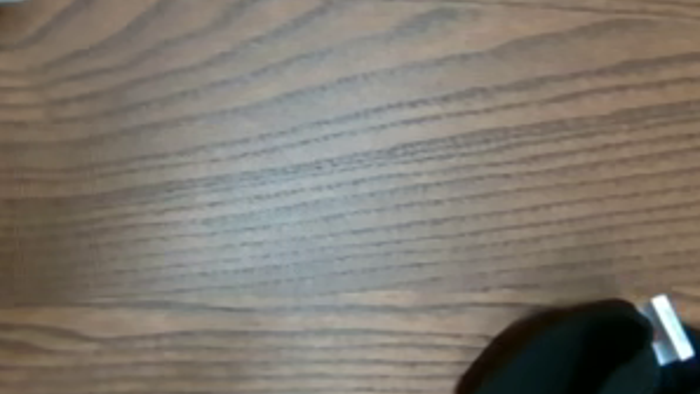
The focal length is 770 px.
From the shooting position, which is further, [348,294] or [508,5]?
[508,5]

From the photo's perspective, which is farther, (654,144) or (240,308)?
(654,144)

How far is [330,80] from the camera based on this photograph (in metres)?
0.312

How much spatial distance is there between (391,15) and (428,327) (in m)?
0.130

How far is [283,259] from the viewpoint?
0.302m

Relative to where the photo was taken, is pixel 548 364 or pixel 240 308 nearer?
pixel 240 308

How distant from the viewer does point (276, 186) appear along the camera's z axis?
0.995 feet

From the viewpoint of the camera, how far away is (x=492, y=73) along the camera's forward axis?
0.330 m

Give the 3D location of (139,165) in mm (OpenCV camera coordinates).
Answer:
(-81, -12, 291)

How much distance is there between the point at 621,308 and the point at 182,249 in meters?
0.184

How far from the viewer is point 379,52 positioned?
318 mm

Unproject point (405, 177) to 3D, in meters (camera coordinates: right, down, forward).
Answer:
(0.022, -0.008, 0.317)

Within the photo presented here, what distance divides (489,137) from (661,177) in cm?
8.4

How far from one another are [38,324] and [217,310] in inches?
2.62

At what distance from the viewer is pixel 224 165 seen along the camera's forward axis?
299mm

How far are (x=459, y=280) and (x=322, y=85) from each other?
0.322 ft

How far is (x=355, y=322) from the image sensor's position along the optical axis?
0.308 meters

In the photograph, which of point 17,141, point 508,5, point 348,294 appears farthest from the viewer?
point 508,5

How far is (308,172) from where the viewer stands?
0.307 m

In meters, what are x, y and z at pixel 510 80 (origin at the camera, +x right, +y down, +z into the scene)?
(0.068, -0.049, 0.332)

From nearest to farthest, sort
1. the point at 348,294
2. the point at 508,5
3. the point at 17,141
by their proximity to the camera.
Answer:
the point at 17,141, the point at 348,294, the point at 508,5

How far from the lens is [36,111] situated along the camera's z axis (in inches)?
11.12

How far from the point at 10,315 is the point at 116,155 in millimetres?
71
